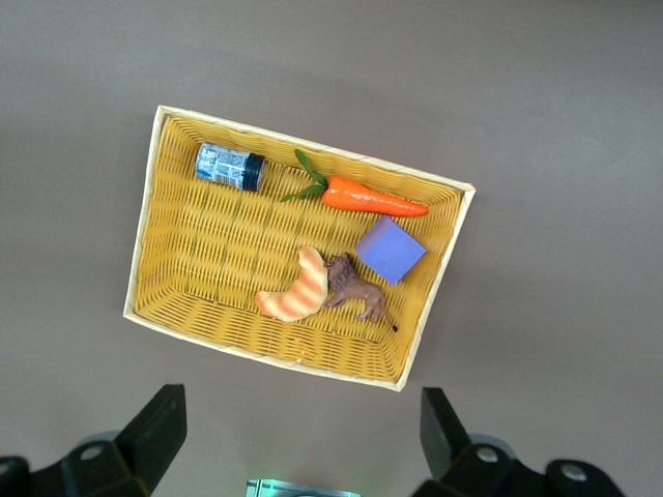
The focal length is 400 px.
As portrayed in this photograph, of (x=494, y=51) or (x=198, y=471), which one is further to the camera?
(x=198, y=471)

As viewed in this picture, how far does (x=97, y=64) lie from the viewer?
0.511 m

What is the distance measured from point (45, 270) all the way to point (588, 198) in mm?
773

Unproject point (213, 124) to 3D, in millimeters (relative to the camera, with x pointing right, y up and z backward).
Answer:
(-139, 146, -464)

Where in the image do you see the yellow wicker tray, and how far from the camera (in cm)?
(171, 258), 56.0 cm

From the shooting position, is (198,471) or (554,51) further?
(198,471)

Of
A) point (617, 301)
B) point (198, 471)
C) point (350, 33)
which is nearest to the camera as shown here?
point (350, 33)

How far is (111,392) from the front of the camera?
0.613 metres

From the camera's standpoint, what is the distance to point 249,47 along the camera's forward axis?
0.507 m

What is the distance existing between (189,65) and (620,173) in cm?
58.9

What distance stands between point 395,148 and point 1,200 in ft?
1.789

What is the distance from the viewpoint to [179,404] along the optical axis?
144mm

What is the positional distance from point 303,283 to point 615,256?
0.443 metres

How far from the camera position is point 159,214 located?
510 mm

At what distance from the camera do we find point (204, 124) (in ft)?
1.540

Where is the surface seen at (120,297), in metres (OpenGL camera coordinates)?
(-0.311, -0.069, -0.580)

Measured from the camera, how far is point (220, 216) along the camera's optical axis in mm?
550

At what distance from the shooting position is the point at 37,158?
53.7cm
